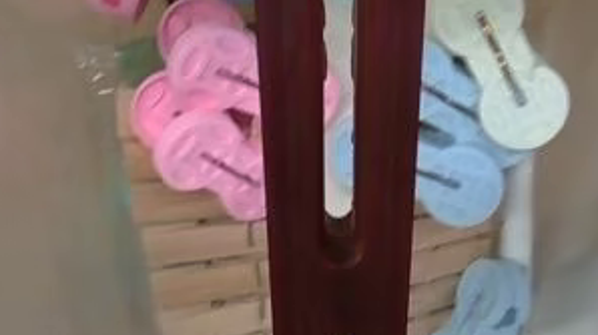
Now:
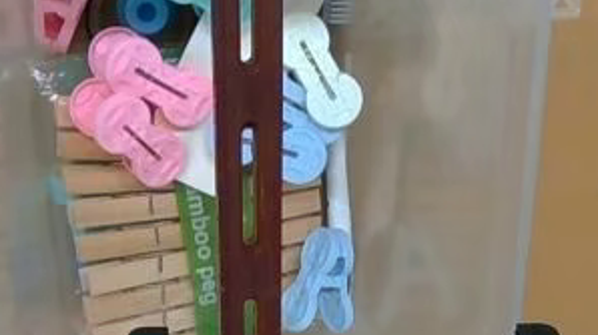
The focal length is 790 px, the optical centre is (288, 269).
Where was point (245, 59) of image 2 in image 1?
moved
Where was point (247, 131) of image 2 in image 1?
moved
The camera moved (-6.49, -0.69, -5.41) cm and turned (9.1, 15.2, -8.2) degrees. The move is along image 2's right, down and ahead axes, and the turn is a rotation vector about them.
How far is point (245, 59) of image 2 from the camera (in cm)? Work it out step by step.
In image 1: it moved, so can't triangulate
Depth ≈ 21.4 cm
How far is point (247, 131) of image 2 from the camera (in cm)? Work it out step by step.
In image 1: it moved, so can't triangulate
Depth ≈ 22.2 cm
